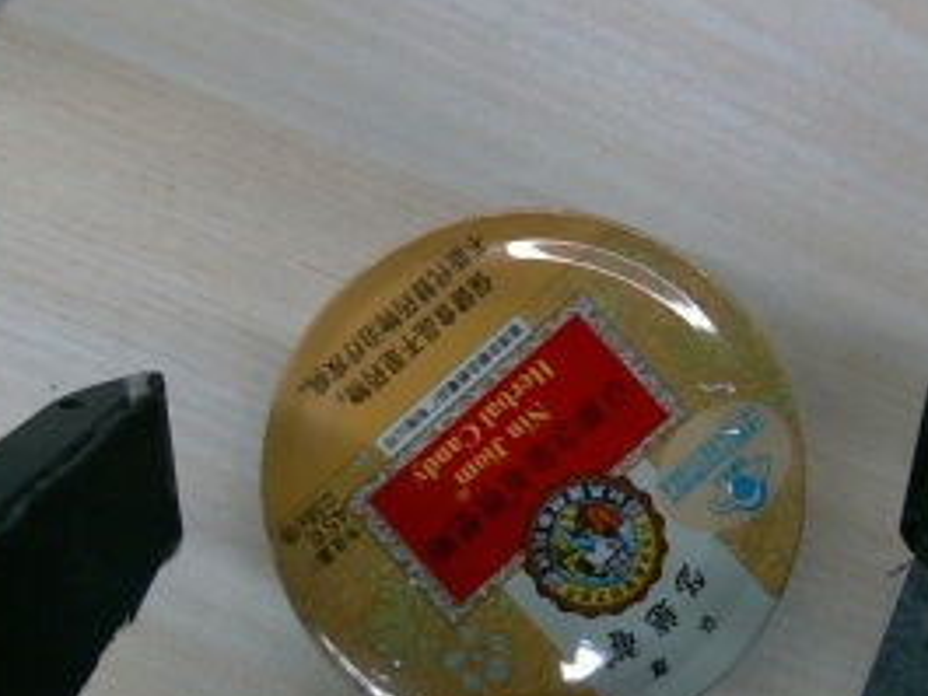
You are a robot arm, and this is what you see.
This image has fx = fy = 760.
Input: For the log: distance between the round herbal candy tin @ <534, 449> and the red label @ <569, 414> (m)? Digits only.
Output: 0.006
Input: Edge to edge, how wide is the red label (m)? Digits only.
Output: 0.014
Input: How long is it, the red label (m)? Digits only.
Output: 0.036
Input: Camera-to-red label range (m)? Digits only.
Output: 0.098
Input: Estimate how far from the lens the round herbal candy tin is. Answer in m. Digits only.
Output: 0.098
